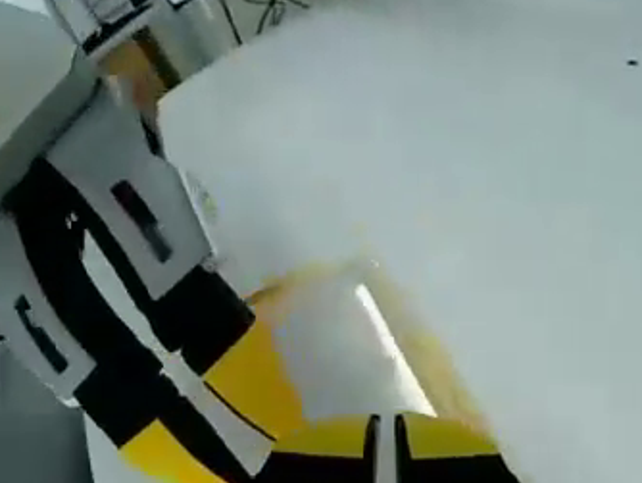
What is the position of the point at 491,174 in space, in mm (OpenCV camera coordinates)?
(119, -48, 266)

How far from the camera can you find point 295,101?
1.404 ft

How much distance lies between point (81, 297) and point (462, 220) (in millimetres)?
222

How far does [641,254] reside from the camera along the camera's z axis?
0.186 meters

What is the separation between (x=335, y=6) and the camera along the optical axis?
23.09 inches

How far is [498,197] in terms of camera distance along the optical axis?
0.828ft

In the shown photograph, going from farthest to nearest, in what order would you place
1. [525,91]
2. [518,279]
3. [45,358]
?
[525,91]
[518,279]
[45,358]

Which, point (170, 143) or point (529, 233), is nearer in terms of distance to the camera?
point (529, 233)

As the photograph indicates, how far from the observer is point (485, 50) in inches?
14.15

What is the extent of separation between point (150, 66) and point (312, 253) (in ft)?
6.202

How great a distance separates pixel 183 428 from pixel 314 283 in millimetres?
164

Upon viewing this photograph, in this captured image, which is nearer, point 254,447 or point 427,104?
point 254,447

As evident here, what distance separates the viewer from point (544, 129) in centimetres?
27.0

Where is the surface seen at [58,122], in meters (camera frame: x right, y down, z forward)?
(-0.073, -0.031, 0.091)

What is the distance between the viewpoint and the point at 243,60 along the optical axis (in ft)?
1.884

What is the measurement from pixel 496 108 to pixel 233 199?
0.243 metres

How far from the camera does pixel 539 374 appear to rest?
17.9cm

